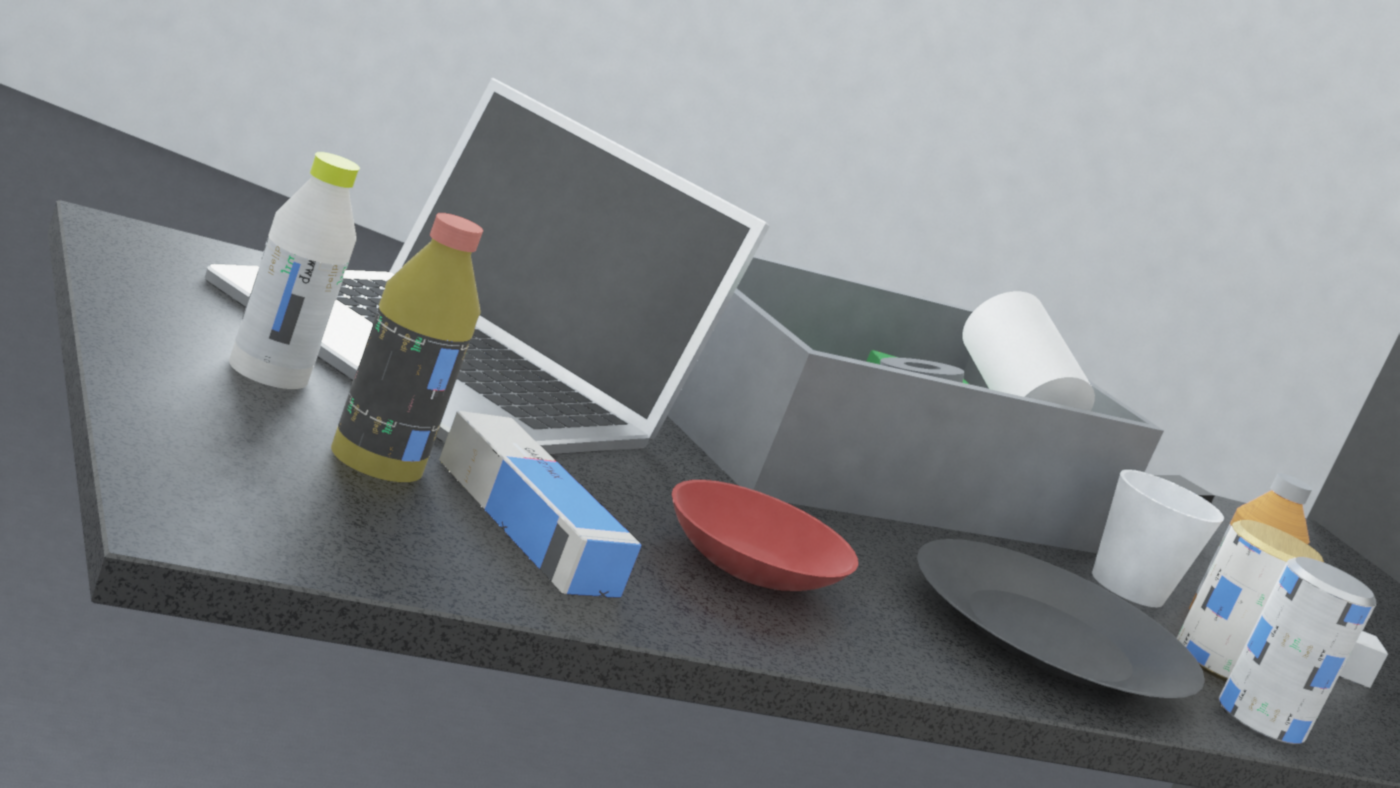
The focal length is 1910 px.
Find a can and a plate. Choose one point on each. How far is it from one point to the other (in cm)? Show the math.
Can: pixel (1237, 593), depth ≈ 143.2 cm
Plate: pixel (1060, 620), depth ≈ 142.5 cm
Gap across the image ≈ 13.5 cm
Depth gap = 143.2 − 142.5 = 0.7 cm
Total distance = √(gap across the image² + depth gap²) = √(13.5² + 0.7²) = 13.5 cm
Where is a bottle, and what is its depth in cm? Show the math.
Position in the image: (412, 357)
Edges: (371, 475), (461, 218)
Size in pixels = √((461 − 371)² + (475 − 218)²) = 272 px
True size ≈ 17.2 cm
Distance from the camera = focal length × true size ÷ size in pixels = 1910 × 17.2 ÷ 272 = 120.8 cm
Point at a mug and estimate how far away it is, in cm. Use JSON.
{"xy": [1025, 352], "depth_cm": 159.2}
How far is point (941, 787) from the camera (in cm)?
280.3
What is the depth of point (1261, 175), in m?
4.30
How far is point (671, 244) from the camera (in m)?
1.47
